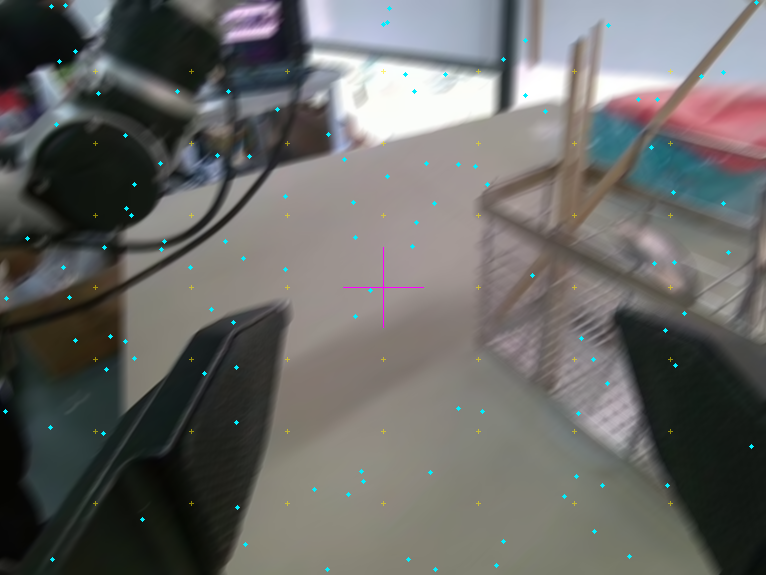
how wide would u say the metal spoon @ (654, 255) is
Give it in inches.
That'd be about 0.6 inches.
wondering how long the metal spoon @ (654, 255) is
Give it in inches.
1.9 inches, roughly.
